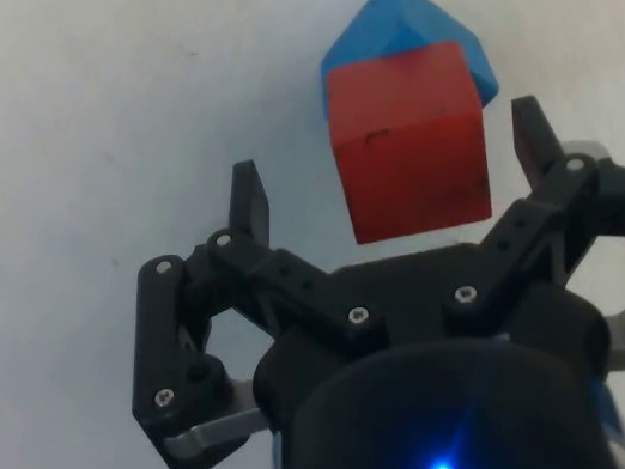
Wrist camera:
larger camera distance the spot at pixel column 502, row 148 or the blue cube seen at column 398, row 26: the spot at pixel column 502, row 148
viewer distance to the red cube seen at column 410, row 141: 23.8 cm
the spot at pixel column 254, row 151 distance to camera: 35.8 cm
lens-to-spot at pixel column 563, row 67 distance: 33.2 cm
